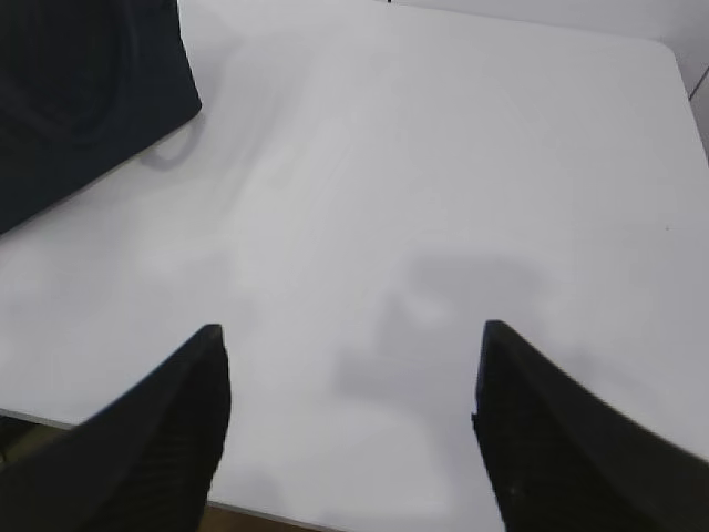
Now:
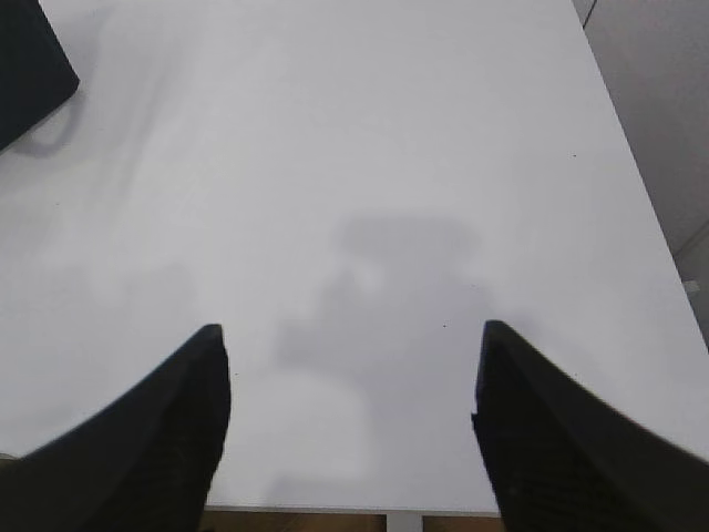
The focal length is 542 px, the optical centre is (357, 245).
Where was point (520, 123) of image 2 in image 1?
[614, 190]
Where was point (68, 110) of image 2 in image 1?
[189, 130]
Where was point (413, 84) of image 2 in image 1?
[509, 140]
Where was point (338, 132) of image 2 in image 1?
[429, 178]
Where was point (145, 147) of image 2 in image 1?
[251, 172]
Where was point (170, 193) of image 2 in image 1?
[267, 216]
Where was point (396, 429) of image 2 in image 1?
[452, 479]
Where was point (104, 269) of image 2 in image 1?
[201, 279]
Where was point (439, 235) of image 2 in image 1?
[518, 291]
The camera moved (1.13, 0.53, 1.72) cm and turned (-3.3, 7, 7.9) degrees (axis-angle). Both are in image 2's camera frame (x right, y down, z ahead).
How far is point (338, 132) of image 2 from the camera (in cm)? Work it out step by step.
Same point in image 1: (429, 178)
Lens distortion: small
Without the rotation = (429, 178) rotated by (3.3, -7, -7.9) degrees = (351, 142)
Disparity in x = 351 - 338 = 13 px
Pixels from centre = 351 - 357 = -6 px
Depth = (focal length * move right - pixels from centre * move ahead) / disparity = (542 * 1.13 - (-6) * 1.72) / 13 = (612.46 - (-10.32)) / 13 = 622.78 / 13 = 47.9 cm
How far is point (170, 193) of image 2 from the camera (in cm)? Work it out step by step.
Same point in image 1: (267, 216)
Lens distortion: small
Without the rotation = (267, 216) rotated by (3.3, -7, -7.9) degrees = (191, 201)
Disparity in x = 191 - 170 = 21 px
Pixels from centre = 191 - 357 = -166 px
Depth = (focal length * move right - pixels from centre * move ahead) / disparity = (542 * 1.13 - (-166) * 1.72) / 21 = (612.46 - (-285.52)) / 21 = 897.98 / 21 = 42.8 cm
